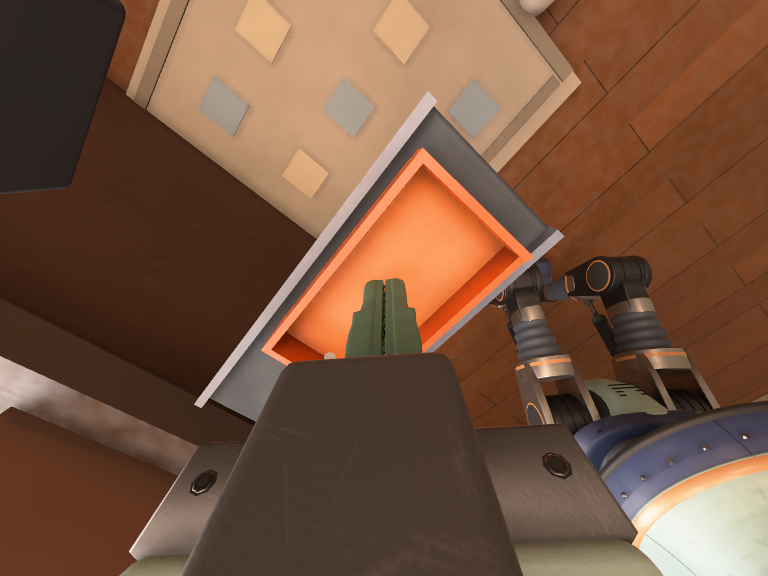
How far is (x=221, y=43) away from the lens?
87.1cm

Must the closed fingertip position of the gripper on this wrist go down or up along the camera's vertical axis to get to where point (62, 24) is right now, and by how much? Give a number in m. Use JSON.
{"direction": "up", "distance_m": 0.122}

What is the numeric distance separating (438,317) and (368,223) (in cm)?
8.7

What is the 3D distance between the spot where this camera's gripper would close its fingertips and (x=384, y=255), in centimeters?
3.3

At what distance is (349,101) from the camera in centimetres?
92.8

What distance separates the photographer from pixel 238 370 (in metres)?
0.241

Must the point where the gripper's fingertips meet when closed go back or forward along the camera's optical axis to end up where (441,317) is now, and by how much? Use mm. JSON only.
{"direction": "forward", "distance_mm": 27}

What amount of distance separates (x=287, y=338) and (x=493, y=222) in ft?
0.546

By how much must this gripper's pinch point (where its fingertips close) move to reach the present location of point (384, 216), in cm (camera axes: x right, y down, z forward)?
(-0.1, -4.9, 1.0)

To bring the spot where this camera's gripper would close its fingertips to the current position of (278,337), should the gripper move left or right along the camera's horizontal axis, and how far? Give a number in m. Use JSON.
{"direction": "left", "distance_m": 0.074}

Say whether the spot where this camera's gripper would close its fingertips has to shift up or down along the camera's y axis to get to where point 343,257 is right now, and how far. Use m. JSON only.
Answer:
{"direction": "up", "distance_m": 0.020}

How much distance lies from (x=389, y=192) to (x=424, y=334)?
10.3 centimetres

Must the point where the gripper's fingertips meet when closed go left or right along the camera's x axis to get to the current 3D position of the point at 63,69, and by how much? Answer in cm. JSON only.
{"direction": "left", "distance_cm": 16.0}

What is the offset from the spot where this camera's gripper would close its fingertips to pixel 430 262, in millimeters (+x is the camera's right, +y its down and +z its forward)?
(32, -20, 23)

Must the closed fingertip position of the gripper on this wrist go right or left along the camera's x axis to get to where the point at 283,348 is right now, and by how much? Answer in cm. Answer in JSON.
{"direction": "left", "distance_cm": 7.5}

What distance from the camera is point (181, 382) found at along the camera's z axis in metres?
0.396

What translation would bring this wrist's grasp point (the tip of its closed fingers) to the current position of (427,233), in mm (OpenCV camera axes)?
(28, -39, 15)

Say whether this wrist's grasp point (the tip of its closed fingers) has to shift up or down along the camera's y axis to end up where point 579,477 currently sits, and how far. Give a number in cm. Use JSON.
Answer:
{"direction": "down", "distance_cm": 3.1}

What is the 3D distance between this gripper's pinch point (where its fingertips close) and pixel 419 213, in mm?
56

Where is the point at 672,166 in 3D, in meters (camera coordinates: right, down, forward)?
(1.081, -0.455, 1.032)
